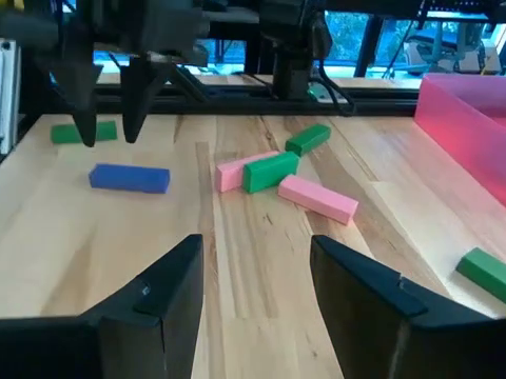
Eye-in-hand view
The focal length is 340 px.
Which half of the photo, right or left, would you crop off to keep the blue block at <111, 177>?
Right
Panning a tight window horizontally from the blue block at <111, 177> toward the green block at <265, 173>: is that a pan to the left or right?
Right
